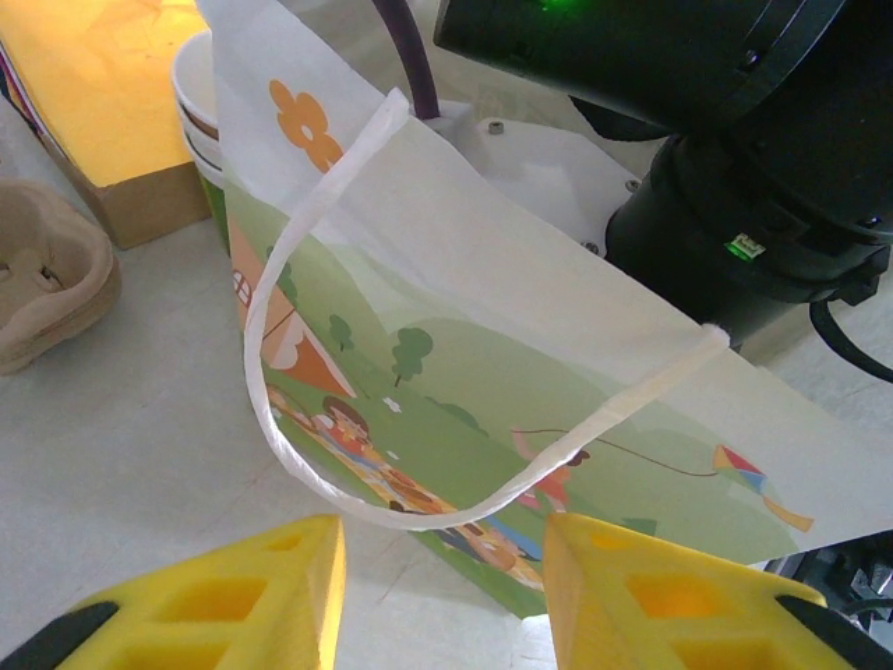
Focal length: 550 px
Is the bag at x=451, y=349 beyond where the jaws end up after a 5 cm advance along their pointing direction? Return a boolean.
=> true
